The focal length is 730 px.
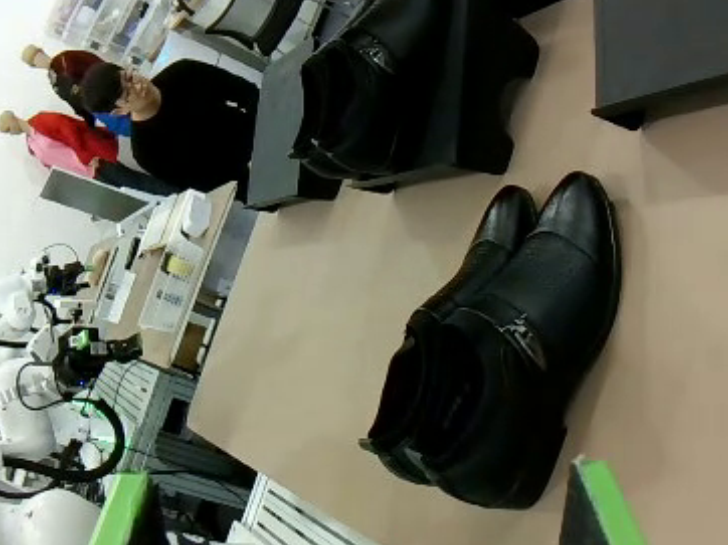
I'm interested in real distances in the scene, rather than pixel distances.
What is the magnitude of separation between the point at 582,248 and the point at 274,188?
646 mm

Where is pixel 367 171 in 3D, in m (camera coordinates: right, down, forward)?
(0.004, -0.109, 0.788)

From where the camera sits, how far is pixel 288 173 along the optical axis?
107.3 centimetres

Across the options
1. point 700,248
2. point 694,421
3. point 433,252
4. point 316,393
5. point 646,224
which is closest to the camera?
point 694,421

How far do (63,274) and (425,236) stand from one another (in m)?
1.797

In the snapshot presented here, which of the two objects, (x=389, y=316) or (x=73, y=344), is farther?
(x=73, y=344)

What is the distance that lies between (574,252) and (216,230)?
5.814 feet

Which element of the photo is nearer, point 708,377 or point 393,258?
point 708,377

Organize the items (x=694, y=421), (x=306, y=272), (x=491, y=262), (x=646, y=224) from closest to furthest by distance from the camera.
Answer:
(x=694, y=421) → (x=646, y=224) → (x=491, y=262) → (x=306, y=272)

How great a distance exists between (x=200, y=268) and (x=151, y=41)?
4.084 metres

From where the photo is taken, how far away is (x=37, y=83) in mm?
5187

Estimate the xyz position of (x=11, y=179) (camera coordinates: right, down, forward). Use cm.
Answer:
(-264.6, -71.0, 501.5)

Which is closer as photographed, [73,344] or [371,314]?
[371,314]

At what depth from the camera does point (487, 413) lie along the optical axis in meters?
0.499

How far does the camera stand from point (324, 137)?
0.767 metres

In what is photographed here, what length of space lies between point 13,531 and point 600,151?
0.896 meters

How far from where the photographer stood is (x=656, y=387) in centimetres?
47.8

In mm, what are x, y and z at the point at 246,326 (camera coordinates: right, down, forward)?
(-192, 89, 1181)

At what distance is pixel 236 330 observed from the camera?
3.999 feet

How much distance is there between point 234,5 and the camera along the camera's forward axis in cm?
420.7

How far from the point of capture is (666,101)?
1.708 feet

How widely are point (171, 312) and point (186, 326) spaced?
8.1 centimetres

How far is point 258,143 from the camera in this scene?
3.998 ft
